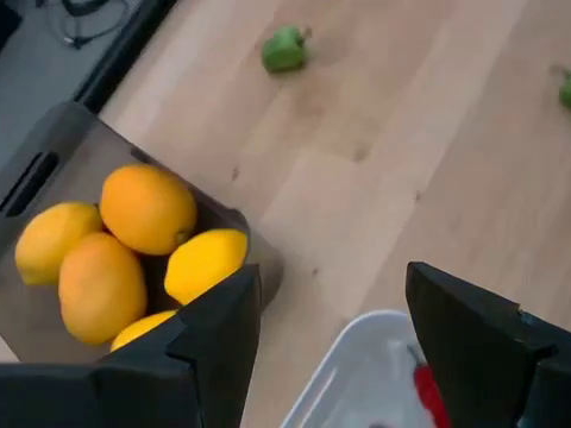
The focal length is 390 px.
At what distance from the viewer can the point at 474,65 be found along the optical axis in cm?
27.6

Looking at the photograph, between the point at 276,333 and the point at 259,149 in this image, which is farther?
the point at 259,149

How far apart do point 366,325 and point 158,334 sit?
120 mm

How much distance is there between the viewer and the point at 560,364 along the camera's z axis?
0.176 ft

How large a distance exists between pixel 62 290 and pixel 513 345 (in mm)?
263

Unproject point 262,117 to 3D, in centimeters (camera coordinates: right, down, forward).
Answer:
(-1.9, -7.8, 31.4)

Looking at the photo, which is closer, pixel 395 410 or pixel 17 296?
pixel 395 410

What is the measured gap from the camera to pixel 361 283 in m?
0.250

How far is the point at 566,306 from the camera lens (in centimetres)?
21.4

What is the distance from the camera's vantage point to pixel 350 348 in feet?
0.549

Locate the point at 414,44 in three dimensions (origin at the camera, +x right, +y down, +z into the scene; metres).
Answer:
(0.100, -0.131, 0.295)

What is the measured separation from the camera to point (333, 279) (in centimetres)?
25.6

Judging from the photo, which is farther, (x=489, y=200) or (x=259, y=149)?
(x=259, y=149)

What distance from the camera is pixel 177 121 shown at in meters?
0.337

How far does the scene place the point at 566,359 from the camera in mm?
55

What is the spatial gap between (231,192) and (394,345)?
160 millimetres

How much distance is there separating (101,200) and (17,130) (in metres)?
1.912
